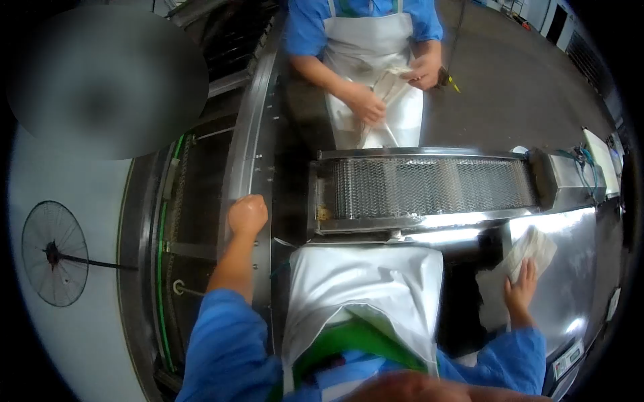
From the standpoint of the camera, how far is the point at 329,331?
11.68 inches

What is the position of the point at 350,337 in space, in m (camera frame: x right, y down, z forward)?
(0.049, 0.230, 0.290)

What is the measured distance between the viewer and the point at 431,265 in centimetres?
52.8

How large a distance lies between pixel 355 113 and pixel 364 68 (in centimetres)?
18.3

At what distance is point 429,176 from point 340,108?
37.0cm

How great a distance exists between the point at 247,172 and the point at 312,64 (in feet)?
1.210

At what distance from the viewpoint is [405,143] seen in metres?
0.644

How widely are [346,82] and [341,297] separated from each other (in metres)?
0.572

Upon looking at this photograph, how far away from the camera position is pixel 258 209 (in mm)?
446

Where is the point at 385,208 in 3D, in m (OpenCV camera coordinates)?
(0.152, 0.018, 0.472)

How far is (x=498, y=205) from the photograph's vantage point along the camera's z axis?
405mm

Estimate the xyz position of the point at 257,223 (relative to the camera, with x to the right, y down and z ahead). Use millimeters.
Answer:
(-140, 49, 435)

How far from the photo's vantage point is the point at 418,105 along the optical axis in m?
0.615

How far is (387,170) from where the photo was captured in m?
0.500

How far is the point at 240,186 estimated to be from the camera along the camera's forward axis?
1.617ft

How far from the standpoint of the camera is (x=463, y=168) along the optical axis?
455 mm

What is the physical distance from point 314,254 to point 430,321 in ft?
1.299

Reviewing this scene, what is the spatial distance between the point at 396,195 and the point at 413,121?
339 mm
